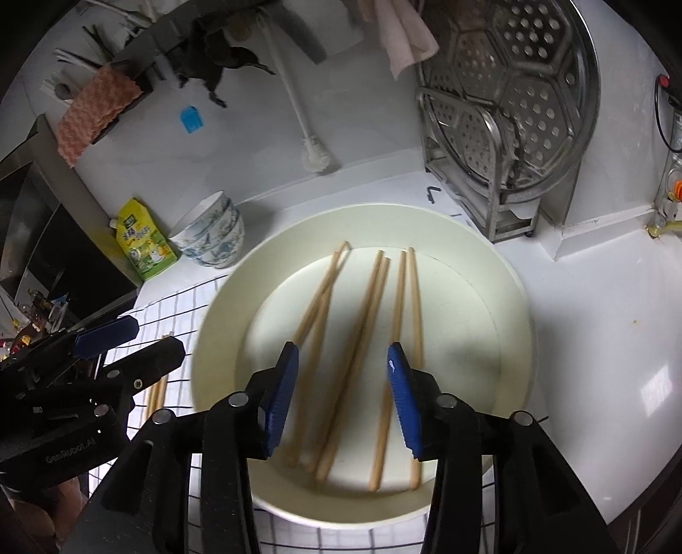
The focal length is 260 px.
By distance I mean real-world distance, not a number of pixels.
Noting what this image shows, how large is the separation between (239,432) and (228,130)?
44.6 cm

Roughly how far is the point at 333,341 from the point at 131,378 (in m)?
0.184

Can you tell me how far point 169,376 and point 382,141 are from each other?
50.7 cm

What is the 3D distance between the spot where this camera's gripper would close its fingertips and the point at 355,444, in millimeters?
104

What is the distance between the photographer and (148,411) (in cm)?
27.6

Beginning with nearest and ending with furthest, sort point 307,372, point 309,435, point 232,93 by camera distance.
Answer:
1. point 309,435
2. point 307,372
3. point 232,93

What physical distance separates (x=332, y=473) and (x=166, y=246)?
531 millimetres

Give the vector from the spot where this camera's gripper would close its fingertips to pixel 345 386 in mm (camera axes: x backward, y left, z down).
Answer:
(-88, -1, 46)

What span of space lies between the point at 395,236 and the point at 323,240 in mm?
83

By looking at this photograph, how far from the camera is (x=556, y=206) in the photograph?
0.225m

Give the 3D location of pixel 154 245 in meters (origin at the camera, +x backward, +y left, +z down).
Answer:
(-0.453, 0.405, -0.097)

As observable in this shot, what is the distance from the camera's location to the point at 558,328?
0.205m

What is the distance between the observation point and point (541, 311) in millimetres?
223

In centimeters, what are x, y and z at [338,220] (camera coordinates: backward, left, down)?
(-28.7, 0.5, -7.8)

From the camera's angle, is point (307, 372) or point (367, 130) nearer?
point (307, 372)

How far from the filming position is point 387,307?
0.835ft

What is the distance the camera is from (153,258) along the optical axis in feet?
1.532

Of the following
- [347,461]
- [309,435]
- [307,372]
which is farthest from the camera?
[307,372]

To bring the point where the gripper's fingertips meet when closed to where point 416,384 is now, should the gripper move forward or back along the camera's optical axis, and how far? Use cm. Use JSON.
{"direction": "back", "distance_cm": 4.2}

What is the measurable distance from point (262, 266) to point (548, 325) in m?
0.323

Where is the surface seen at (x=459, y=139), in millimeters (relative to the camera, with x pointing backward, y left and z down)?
(-279, -153, -199)

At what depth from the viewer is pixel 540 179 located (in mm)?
168

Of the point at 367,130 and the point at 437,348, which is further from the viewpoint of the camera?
the point at 367,130

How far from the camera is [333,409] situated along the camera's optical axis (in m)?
0.208

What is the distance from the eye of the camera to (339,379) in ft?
0.732

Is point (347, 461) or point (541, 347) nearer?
point (347, 461)

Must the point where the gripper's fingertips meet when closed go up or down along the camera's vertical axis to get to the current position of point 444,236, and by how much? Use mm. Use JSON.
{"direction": "up", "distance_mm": 90}
